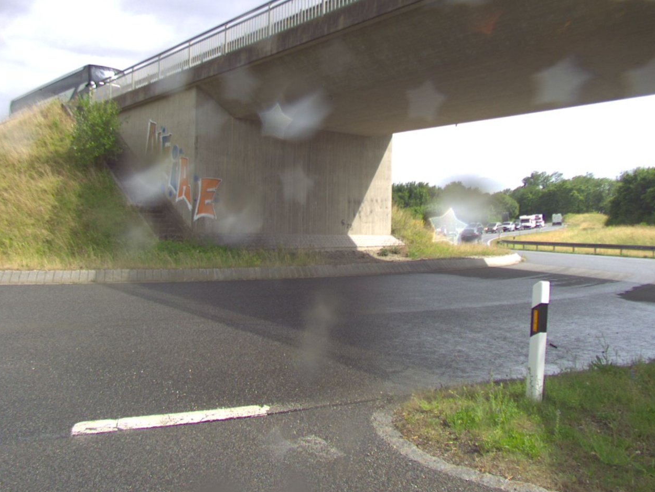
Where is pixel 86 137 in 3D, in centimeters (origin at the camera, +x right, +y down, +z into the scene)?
(-867, -379, 1793)

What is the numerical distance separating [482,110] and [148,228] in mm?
12310

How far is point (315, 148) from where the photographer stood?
72.6 ft

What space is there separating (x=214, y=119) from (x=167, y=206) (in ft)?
11.6

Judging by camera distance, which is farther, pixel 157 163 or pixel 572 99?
pixel 157 163

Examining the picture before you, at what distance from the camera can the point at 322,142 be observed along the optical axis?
2240 centimetres

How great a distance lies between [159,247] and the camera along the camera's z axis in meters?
15.6

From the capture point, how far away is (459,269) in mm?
16507

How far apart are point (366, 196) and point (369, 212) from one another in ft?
2.59

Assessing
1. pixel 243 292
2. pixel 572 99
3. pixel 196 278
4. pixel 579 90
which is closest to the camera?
pixel 243 292

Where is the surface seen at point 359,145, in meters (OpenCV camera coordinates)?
(1.44, -4.51, 24.16)

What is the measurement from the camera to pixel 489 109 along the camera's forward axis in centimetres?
1890

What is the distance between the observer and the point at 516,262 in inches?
814

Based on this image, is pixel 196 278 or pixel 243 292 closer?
pixel 243 292

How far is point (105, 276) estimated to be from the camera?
11213 mm

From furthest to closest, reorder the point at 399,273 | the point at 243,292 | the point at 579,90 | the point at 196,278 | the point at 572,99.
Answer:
the point at 572,99
the point at 579,90
the point at 399,273
the point at 196,278
the point at 243,292

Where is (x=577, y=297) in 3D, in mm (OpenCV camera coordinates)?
(5052, 999, 11305)

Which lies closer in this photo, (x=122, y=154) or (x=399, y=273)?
(x=399, y=273)

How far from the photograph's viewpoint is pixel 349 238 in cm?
2346

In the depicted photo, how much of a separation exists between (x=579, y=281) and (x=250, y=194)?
11.2 metres

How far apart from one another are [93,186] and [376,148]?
13119mm

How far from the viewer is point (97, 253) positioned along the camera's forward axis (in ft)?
44.5

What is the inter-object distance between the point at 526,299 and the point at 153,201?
13237 mm
